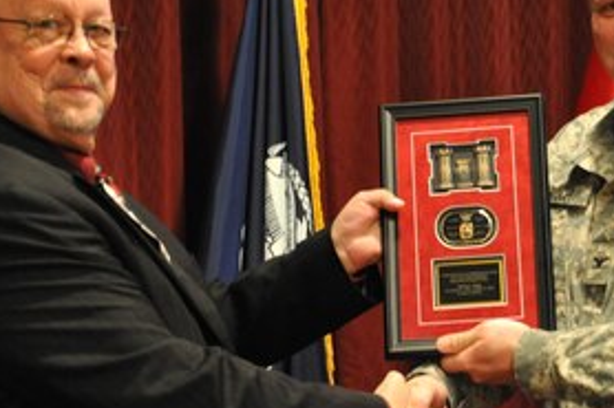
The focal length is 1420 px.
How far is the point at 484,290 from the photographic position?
8.29ft

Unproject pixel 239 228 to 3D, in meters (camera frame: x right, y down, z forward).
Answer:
(-0.17, 0.06, 3.62)

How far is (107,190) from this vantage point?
2.45 meters

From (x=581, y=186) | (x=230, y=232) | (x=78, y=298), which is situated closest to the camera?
(x=78, y=298)

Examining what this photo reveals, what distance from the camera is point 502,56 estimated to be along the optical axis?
3941 mm

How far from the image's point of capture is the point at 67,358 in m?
2.17

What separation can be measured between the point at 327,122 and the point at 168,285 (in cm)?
158

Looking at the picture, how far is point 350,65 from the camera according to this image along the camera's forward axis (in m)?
3.92

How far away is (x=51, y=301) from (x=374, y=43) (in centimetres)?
191

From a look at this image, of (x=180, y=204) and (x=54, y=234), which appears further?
(x=180, y=204)

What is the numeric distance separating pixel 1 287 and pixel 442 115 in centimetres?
87

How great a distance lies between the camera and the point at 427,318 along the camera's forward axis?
256 centimetres

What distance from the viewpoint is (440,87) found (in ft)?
12.9

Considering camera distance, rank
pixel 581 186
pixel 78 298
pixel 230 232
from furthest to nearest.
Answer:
pixel 230 232 → pixel 581 186 → pixel 78 298

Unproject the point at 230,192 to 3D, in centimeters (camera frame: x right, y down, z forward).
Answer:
(-19, -3, 362)

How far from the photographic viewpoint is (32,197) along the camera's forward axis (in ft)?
7.38

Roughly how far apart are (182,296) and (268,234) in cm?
119

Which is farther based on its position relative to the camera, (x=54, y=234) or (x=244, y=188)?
(x=244, y=188)

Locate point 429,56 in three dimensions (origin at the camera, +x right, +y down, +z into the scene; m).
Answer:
(0.34, -0.41, 3.96)

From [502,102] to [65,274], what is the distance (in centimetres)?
86

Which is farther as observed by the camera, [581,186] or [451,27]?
[451,27]

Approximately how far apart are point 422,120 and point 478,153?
128 mm

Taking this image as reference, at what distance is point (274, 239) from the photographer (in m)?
3.59
